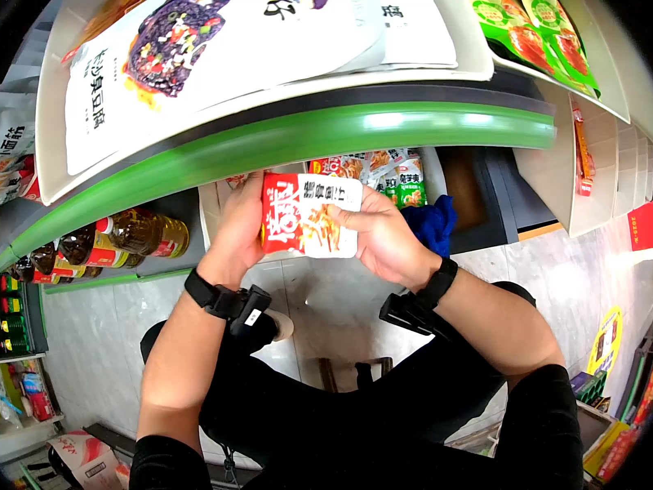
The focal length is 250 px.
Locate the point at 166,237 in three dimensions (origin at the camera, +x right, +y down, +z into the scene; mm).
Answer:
(-387, -19, 522)

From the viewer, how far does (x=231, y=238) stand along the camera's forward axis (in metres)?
0.261

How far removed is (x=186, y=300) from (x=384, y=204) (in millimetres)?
244

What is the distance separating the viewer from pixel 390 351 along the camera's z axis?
0.719 meters

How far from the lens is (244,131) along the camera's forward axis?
0.542ft

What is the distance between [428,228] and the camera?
43.8 cm

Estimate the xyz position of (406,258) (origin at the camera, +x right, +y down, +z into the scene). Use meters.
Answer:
(0.081, 0.014, 0.247)

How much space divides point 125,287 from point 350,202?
0.987 m

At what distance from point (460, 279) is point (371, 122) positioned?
183 millimetres

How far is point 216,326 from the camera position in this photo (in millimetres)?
261

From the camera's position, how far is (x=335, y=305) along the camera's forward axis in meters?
0.746

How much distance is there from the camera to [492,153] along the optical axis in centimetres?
35.5

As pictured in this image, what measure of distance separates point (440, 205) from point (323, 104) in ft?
1.194

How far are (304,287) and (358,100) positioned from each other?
0.654 m

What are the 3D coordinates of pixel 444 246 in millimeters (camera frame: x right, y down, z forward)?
(226, 3, 444)

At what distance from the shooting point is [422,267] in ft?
0.815

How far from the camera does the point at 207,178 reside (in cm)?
18.9
